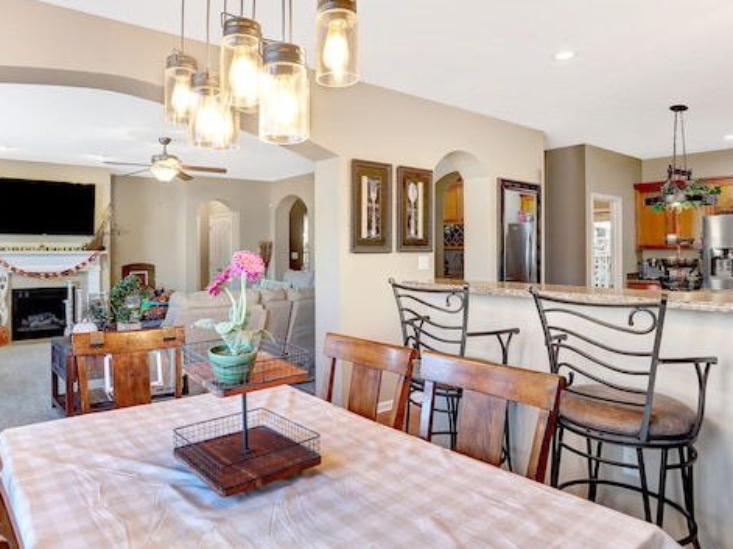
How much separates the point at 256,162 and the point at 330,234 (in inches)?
169

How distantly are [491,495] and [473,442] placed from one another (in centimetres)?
33

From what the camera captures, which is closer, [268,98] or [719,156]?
[268,98]

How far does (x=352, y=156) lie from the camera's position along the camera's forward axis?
3.84 meters

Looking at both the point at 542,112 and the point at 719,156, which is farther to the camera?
the point at 719,156

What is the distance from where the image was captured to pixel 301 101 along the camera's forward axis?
1478mm

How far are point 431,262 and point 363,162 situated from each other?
1147 mm

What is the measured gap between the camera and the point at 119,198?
27.5 ft

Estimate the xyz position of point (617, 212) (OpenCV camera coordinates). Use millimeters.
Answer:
(3265, -827, 6944)

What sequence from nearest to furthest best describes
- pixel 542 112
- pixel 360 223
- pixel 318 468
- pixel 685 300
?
pixel 318 468
pixel 685 300
pixel 360 223
pixel 542 112

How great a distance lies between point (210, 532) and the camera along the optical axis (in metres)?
1.02

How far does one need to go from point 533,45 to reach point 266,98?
2.46 m

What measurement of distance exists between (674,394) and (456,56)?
7.74 ft

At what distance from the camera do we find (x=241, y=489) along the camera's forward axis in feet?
3.79

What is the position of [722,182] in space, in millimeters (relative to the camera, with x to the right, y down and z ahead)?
(4421, -1157, 6679)

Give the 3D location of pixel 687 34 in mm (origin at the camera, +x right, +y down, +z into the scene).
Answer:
(1918, -1445, 3167)

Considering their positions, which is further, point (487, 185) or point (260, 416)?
point (487, 185)

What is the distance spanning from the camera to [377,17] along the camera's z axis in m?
2.81

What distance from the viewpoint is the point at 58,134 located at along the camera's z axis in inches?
217

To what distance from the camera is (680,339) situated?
224 cm

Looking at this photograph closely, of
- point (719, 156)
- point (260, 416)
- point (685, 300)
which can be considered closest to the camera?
point (260, 416)

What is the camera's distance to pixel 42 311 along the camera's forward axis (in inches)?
288

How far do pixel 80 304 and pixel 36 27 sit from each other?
578cm
